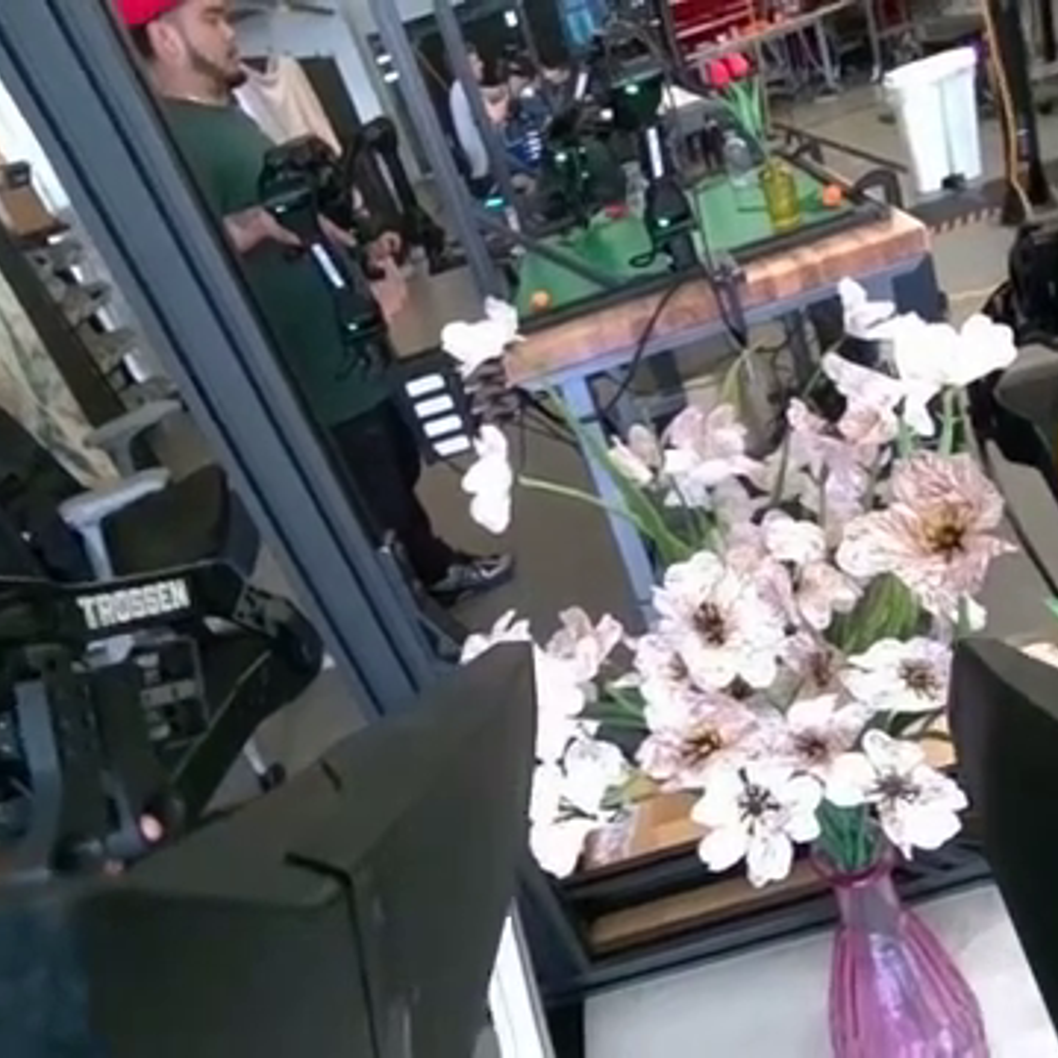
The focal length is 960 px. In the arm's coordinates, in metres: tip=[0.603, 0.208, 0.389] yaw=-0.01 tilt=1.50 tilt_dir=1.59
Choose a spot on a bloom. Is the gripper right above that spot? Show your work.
Bloom: pixel (883, 777)
Spot straight below the gripper: below the image
Error right in the image ≈ 0.012 m
Error up in the image ≈ 0.104 m
Image right, in the arm's axes = (cos(yaw), sin(yaw)) = (cos(-0.01), sin(-0.01)) = (1.000, -0.010)
Image up, in the arm's axes = (-sin(yaw), cos(yaw)) = (0.010, 1.000)
Move = error right × image right + error up × image up = 0.012 × (1.000, -0.010) + 0.104 × (0.010, 1.000) = (0.013, 0.104) m
Goal = tip + move = (0.603, 0.208) + (0.013, 0.104) = (0.616, 0.312) m
Length of the move = √(0.013² + 0.104²) = 0.105 m
Lined up (within 0.02 m)? 0.105 ≥ 0.02, so no
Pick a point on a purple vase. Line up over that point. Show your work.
Purple vase: pixel (903, 1009)
Spot straight below the gripper: below the image
Error right in the image ≈ -0.008 m
Error up in the image ≈ 0.179 m
Image right, in the arm's axes = (cos(yaw), sin(yaw)) = (cos(-0.01), sin(-0.01)) = (1.000, -0.010)
Image up, in the arm's axes = (-sin(yaw), cos(yaw)) = (0.010, 1.000)
Move = error right × image right + error up × image up = -0.008 × (1.000, -0.010) + 0.179 × (0.010, 1.000) = (-0.006, 0.179) m
Goal = tip + move = (0.603, 0.208) + (-0.006, 0.179) = (0.597, 0.387) m
Length of the move = √((-0.006)² + 0.179²) = 0.179 m
Already lined up (within 0.02 m)? 0.179 ≥ 0.02, so no
